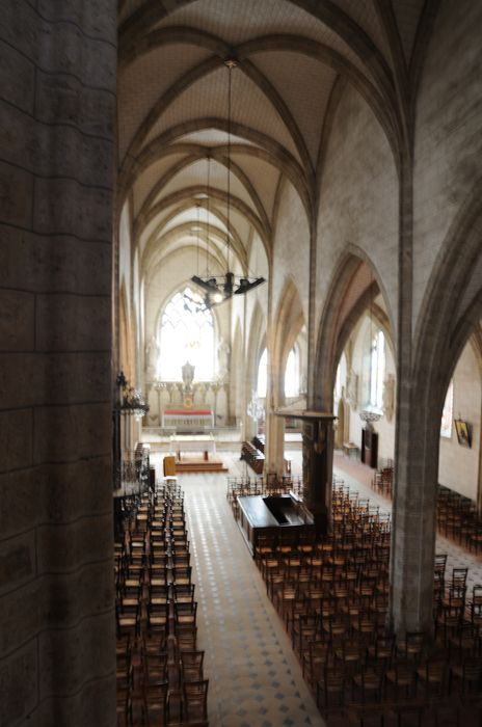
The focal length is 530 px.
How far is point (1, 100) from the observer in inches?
117

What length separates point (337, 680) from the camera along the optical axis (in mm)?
8688

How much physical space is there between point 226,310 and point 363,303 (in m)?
22.6

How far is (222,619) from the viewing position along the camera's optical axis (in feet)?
38.5

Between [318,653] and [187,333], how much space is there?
32870mm

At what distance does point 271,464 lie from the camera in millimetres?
24859

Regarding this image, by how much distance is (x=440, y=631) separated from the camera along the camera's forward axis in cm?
1133

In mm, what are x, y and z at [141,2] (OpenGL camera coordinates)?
(-2014, 7328, -10820)

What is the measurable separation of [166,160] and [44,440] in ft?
67.7

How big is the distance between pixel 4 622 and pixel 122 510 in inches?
374

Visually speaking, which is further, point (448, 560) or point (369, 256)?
point (448, 560)

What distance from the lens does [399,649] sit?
10445 millimetres

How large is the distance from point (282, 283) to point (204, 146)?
626 centimetres

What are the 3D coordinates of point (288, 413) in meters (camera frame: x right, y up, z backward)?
(1.52, -1.62, -17.12)

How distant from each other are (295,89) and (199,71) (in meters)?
2.85

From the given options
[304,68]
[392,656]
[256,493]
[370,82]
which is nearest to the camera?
[392,656]

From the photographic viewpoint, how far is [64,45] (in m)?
3.29

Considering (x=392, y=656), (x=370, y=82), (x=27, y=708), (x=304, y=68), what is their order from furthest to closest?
(x=304, y=68) > (x=370, y=82) > (x=392, y=656) > (x=27, y=708)

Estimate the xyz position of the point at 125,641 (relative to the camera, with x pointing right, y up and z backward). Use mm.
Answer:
(-2161, -5184, -9945)

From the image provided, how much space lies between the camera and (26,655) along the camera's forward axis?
3129 mm

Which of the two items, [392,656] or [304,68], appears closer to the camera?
[392,656]

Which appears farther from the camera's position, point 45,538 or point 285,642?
point 285,642

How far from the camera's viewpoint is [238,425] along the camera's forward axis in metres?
39.6
